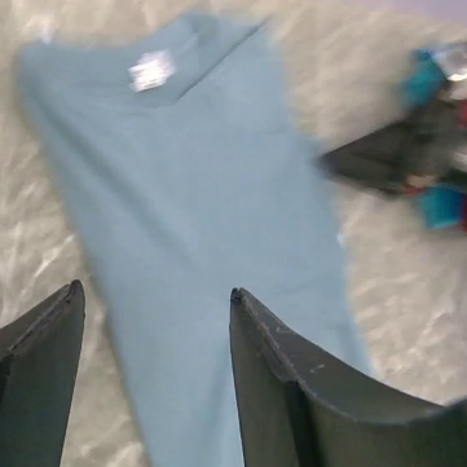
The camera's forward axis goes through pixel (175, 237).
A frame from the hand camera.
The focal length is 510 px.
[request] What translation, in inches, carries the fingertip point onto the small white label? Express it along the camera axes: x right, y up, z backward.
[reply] (-0.5, 6.2, -10.7)
